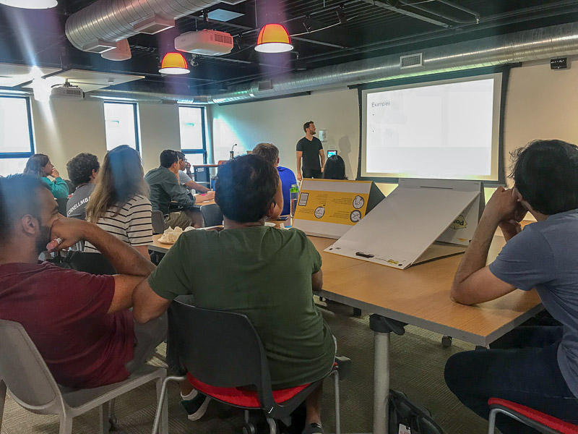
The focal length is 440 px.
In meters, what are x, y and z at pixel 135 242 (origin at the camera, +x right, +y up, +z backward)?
(-0.84, -0.14, -2.39)

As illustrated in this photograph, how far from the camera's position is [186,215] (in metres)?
4.38

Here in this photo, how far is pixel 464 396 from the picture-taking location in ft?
4.75

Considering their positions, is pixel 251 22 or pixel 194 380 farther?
pixel 251 22

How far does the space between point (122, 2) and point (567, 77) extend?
4923 mm

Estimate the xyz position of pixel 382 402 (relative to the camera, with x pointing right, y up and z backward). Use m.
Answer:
(0.34, -0.67, -1.58)

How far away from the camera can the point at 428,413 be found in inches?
60.9

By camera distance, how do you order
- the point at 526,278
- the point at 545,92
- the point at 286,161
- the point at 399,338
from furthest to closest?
the point at 286,161 > the point at 545,92 > the point at 399,338 > the point at 526,278

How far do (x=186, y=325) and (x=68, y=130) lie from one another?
318 inches

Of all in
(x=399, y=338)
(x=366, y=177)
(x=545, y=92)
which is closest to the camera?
(x=399, y=338)

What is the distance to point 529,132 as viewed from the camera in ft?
18.1

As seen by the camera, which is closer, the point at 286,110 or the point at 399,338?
the point at 399,338

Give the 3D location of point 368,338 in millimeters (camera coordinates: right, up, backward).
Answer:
(538, -815, -2947)

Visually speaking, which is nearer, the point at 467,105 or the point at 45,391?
the point at 45,391

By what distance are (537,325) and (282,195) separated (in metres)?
1.89

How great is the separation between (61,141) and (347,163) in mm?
5289

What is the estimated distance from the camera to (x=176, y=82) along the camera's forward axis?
9.26 metres

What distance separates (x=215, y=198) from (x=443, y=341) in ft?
6.50

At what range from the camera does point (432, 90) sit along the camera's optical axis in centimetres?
630

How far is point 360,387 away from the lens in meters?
2.36

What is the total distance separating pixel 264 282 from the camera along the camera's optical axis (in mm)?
1279

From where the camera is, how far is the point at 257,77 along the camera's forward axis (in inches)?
339

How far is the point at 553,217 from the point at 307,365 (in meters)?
0.86
